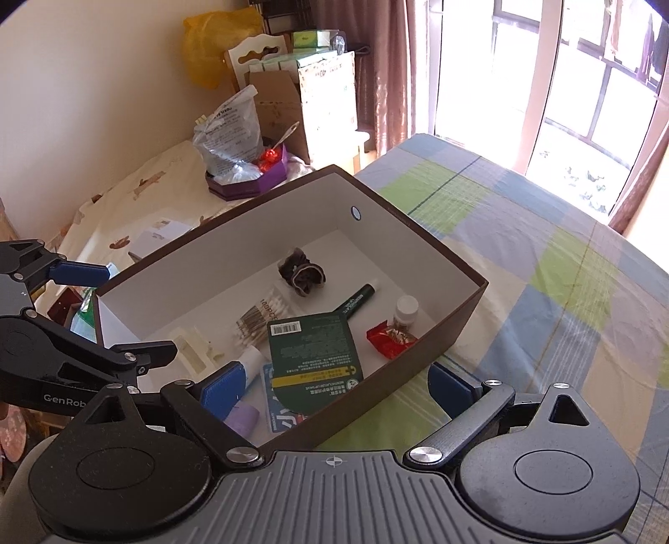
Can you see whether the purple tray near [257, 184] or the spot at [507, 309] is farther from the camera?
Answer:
the purple tray near [257, 184]
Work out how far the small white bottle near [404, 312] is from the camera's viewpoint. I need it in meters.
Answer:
0.332 metres
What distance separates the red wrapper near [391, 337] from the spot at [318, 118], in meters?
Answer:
1.059 metres
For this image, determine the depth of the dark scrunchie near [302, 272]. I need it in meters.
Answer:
0.373 metres
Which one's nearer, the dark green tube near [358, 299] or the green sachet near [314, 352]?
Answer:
the green sachet
